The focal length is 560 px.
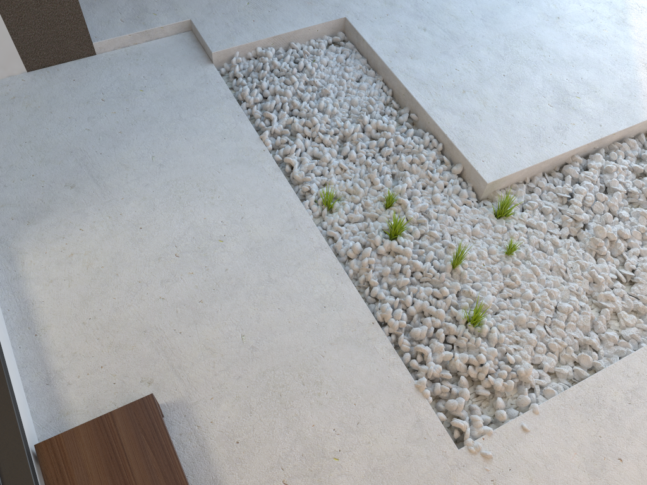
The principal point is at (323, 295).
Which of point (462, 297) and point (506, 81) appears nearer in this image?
point (462, 297)

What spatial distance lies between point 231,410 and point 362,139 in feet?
4.43

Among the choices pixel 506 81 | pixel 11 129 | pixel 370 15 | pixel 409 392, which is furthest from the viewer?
pixel 370 15

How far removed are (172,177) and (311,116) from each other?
684mm

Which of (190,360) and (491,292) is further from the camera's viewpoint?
(491,292)

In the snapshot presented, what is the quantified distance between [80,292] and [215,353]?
0.54 metres

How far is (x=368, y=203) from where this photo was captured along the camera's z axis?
2264 mm

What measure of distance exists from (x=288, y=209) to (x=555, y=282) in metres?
1.07

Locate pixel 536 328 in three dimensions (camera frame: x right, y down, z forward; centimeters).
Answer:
(77, 12, 203)

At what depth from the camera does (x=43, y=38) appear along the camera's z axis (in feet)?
7.96

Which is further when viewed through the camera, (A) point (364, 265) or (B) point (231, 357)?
(A) point (364, 265)

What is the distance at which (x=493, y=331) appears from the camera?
1968mm

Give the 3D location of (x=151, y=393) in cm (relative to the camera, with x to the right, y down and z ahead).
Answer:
(-55, 31, 179)

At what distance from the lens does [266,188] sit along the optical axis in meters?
2.25

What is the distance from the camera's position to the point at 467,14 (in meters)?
2.84

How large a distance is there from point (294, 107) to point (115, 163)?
2.67 ft

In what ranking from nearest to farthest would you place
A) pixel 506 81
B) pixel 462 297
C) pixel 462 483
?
1. pixel 462 483
2. pixel 462 297
3. pixel 506 81

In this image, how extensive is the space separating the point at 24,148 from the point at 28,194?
0.25 meters

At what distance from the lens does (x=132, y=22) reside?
264 centimetres

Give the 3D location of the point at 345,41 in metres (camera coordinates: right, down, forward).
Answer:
(0.11, -1.29, 2.84)

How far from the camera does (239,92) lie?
2.55 m

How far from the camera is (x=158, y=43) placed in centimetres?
267

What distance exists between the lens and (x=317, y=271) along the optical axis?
2.06 meters
